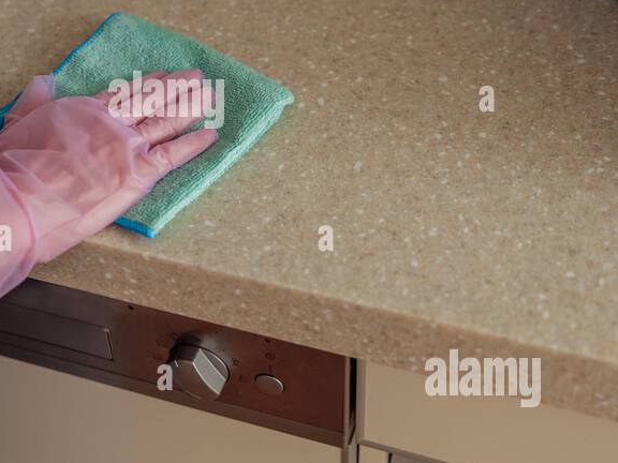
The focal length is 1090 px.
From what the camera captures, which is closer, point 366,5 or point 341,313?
point 341,313

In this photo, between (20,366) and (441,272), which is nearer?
(441,272)

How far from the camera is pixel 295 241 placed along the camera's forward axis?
27.2 inches

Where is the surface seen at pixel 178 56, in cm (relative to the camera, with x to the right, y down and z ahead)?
(-10, -13, 79)

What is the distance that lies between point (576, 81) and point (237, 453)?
0.37 m

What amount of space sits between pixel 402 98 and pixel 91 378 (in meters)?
0.31

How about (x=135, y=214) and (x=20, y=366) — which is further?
(x=20, y=366)

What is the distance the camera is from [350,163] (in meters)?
0.73

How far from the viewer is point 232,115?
2.46 ft

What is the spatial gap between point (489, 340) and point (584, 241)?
0.10 metres

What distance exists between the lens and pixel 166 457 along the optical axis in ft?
2.85

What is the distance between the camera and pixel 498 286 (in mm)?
664

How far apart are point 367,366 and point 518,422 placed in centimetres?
10

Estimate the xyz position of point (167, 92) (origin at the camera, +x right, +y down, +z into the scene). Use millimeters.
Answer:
(-98, -97, 752)

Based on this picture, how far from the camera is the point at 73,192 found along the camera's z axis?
2.22 ft

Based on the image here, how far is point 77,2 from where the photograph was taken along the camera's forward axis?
874 millimetres

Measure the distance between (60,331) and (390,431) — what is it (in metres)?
0.25

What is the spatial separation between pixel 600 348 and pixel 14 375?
45 cm

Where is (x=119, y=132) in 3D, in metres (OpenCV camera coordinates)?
(-0.12, -0.06, 0.70)

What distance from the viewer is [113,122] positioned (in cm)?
71

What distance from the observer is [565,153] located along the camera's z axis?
2.43ft
